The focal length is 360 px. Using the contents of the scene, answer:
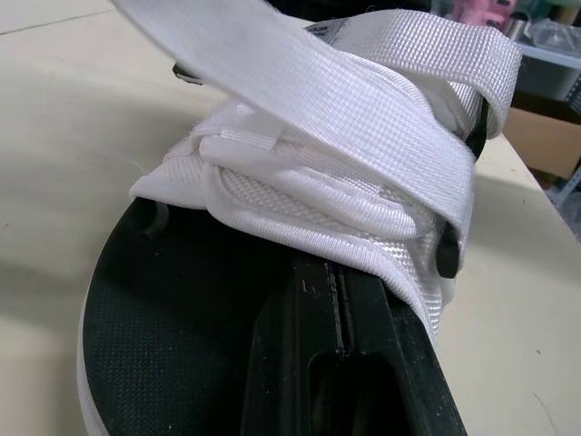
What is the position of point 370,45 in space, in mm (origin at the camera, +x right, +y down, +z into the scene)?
(21, -46, 95)

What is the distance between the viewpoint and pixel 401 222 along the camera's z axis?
75mm

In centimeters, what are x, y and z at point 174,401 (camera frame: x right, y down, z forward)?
(-2.6, 4.1, 8.0)

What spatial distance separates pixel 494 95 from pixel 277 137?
2.46 inches

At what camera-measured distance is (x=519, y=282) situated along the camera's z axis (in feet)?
0.529

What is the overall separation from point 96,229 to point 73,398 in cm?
6.4

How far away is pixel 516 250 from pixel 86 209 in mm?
200

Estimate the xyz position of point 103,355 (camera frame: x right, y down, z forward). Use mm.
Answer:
(-45, 33, 85)

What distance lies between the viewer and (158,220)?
0.349ft

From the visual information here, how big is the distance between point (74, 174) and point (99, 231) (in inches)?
1.58

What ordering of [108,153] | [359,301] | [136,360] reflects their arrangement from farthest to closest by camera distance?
[108,153] > [136,360] > [359,301]

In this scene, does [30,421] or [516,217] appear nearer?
[30,421]

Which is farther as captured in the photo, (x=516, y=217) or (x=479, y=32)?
(x=516, y=217)

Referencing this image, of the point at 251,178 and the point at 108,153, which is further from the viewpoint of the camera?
the point at 108,153

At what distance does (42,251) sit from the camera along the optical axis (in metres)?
0.118

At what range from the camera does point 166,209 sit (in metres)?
0.107

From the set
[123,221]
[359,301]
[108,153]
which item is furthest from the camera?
[108,153]

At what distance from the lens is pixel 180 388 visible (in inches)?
3.21

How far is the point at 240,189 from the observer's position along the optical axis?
3.08 inches

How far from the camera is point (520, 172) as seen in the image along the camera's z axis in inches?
10.66

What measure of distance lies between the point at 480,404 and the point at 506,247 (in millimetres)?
98

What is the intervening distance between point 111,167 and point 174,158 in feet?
0.252

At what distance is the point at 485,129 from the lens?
0.102m
